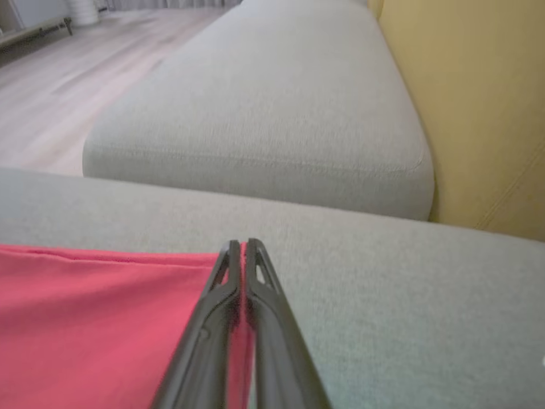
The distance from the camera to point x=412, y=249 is nine inches.
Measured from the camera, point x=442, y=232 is eleven inches away.
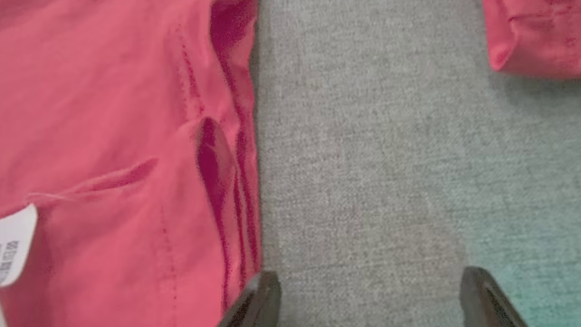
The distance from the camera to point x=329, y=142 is five inches.
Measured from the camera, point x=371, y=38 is six inches away.
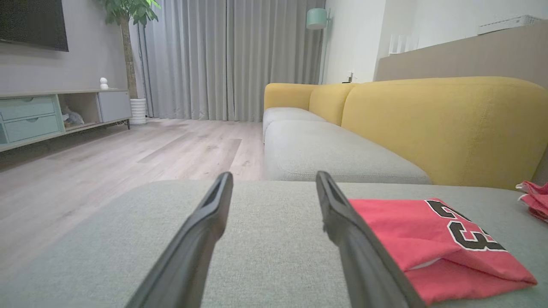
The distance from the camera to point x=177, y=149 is seventy-eight inches.
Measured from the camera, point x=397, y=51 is sixty-eight inches away.
